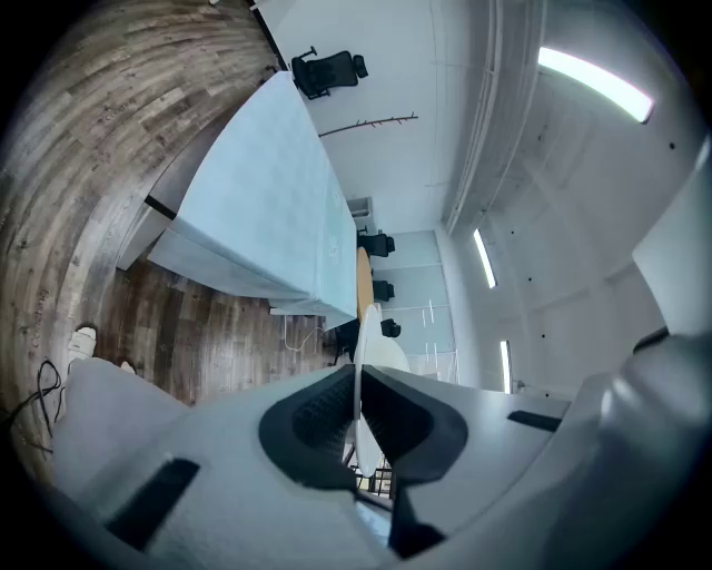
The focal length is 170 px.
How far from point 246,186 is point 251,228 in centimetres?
9.4

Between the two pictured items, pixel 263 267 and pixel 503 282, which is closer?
pixel 263 267

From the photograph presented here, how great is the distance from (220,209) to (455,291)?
14.227 ft

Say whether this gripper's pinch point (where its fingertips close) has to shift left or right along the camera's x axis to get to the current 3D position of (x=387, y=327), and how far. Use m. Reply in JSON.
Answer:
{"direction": "right", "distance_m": 0.466}

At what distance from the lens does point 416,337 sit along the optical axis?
3572 mm

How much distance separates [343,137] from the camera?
95.18 inches

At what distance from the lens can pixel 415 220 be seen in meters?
4.39

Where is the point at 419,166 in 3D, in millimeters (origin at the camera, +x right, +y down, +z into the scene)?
(1317, -2397, 2905)

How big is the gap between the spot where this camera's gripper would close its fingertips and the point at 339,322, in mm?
1097

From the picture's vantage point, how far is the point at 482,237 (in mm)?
2691

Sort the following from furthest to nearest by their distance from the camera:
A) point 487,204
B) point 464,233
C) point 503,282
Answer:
point 464,233
point 503,282
point 487,204

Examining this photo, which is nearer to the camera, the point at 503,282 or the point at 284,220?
the point at 284,220

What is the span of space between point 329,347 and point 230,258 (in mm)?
2362

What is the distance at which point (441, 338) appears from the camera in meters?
3.43

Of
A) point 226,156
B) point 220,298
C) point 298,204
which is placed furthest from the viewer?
point 220,298

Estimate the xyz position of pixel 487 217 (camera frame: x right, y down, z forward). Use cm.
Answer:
(309.1, -154.8, 319.0)

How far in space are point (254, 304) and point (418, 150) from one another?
11.859 ft

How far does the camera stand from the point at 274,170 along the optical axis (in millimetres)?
380

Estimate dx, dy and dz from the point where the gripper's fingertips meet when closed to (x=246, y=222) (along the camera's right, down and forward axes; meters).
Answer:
(-0.232, -0.181, 0.191)

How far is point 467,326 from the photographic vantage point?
3.36 m

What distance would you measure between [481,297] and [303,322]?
12.915 ft

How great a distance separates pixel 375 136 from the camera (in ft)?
7.86

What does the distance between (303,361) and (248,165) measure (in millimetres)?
1827

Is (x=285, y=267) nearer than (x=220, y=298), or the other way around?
(x=285, y=267)

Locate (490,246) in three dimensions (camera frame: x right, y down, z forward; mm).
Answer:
(3173, -880, 3306)

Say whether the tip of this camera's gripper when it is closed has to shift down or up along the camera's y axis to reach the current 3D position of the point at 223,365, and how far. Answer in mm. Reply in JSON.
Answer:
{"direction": "down", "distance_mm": 456}

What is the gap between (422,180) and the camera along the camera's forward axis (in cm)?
321.6
